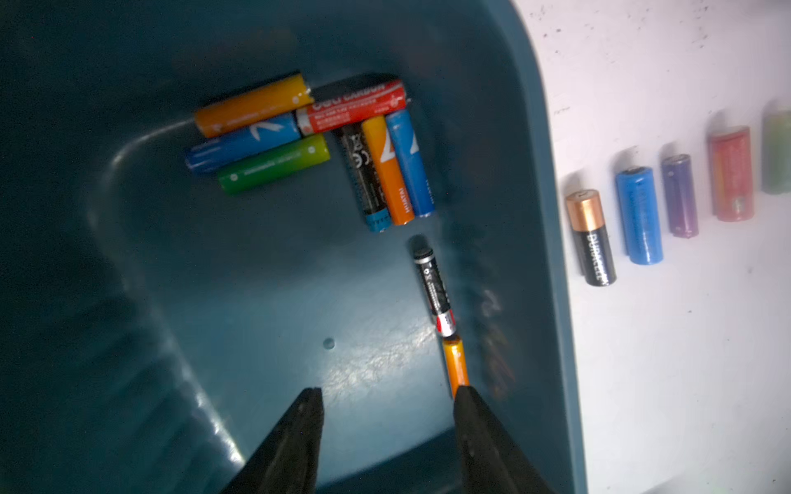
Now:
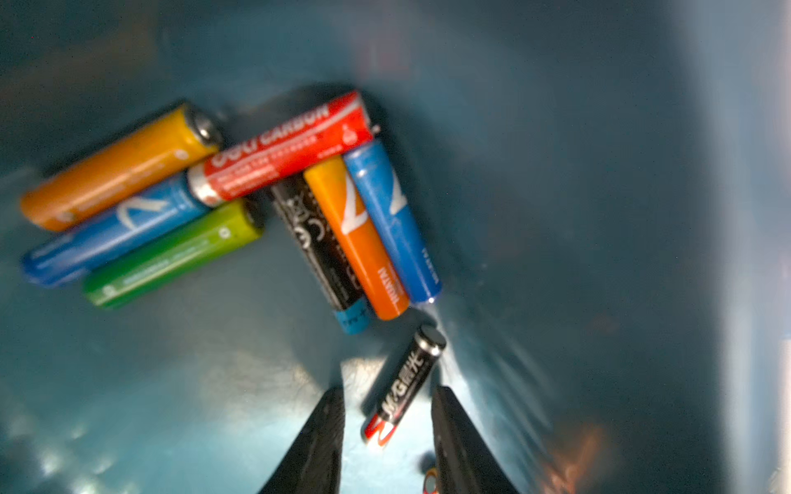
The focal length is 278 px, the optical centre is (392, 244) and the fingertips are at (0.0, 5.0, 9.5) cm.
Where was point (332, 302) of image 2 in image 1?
[367, 207]
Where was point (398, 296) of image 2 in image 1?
[408, 208]
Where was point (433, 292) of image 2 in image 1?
[429, 209]
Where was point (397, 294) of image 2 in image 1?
[408, 207]
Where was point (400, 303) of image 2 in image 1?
[409, 213]
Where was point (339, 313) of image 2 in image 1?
[371, 215]
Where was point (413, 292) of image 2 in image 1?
[417, 208]
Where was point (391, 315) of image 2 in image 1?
[402, 221]
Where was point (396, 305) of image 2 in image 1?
[406, 215]
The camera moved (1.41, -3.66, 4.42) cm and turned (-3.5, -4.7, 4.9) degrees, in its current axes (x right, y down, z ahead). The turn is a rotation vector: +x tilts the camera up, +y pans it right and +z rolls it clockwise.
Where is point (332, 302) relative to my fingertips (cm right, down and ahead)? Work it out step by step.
In image 1: (367, 207)
Lens distortion: small
Corrected for the turn = (367, 207) rotated by (3.5, 4.7, -4.9) degrees = (386, 191)
Disparity in y = 191 − 302 = -111 px
Pixels from centre = 191 − 244 = -53 px
Depth = (focal length × move down − pixels from centre × move ahead) / disparity = (278 × (-3.66) − (-53) × 4.42) / (-111) = (-1017.48 − (-234.26)) / (-111) = -783.22 / (-111) = 7.1 cm
Right of the camera = (x − centre x) × depth / focal length = (332 − 392) × 7.1 / 278 = -1.5 cm
Down from the camera = (y − centre y) × depth / focal length = (302 − 244) × 7.1 / 278 = 1.5 cm
From the fingertips = (right, down, depth) − fingertips = (-1.5, 1.5, 7.1) − (0.0, 5.0, 9.5) = (-1.5, -3.5, -2.4) cm
Between the fingers? no
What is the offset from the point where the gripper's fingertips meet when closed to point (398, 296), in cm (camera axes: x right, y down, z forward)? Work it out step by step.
In image 1: (408, 208)
Lens distortion: small
Corrected for the turn = (408, 208) rotated by (3.5, 4.7, -4.9) degrees = (427, 188)
Disparity in y = 188 − 296 = -108 px
Pixels from centre = 188 − 244 = -56 px
Depth = (focal length × move down − pixels from centre × move ahead) / disparity = (278 × (-3.66) − (-56) × 4.42) / (-108) = (-1017.48 − (-247.52)) / (-108) = -769.96 / (-108) = 7.1 cm
Right of the camera = (x − centre x) × depth / focal length = (398 − 392) × 7.1 / 278 = 0.2 cm
Down from the camera = (y − centre y) × depth / focal length = (296 − 244) × 7.1 / 278 = 1.3 cm
From the fingertips = (right, down, depth) − fingertips = (0.2, 1.3, 7.1) − (0.0, 5.0, 9.5) = (0.2, -3.7, -2.4) cm
Between the fingers? no
